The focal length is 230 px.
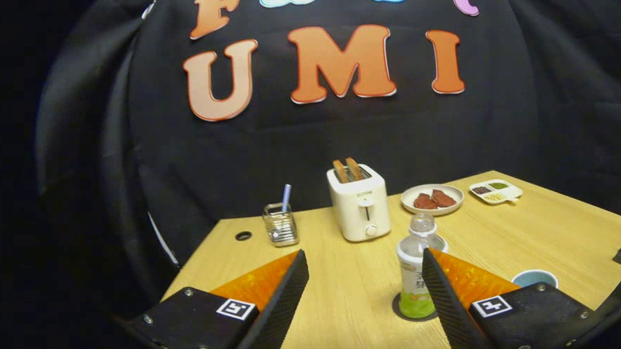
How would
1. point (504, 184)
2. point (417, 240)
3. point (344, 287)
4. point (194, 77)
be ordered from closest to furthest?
point (417, 240)
point (344, 287)
point (504, 184)
point (194, 77)

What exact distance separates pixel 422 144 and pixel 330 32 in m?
0.581

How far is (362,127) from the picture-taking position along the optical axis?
0.743 metres

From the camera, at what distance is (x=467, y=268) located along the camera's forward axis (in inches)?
3.63

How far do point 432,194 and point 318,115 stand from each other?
47.8 centimetres

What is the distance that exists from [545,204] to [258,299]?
79.4 centimetres

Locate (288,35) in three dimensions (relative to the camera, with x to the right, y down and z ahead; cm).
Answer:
(-11.1, -54.4, 65.8)

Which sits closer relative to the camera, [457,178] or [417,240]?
[417,240]

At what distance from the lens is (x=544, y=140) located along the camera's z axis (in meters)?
0.724

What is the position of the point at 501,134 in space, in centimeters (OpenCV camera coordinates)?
(84.6, -20.1, 75.3)

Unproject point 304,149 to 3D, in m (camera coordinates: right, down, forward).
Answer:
(-0.020, -0.094, 0.764)

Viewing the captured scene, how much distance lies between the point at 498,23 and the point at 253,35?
3.875 ft

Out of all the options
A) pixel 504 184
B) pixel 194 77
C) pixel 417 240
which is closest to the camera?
pixel 417 240

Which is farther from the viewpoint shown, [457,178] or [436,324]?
[457,178]

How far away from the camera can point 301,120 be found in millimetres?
738

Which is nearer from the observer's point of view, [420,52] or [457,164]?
[420,52]

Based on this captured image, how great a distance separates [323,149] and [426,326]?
0.649 m

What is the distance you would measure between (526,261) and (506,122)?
823 mm

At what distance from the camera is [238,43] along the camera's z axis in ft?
2.186

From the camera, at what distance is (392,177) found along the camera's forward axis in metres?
0.792

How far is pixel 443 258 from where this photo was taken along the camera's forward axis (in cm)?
11.2

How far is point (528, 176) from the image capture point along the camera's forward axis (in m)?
0.807

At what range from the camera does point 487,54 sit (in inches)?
25.80
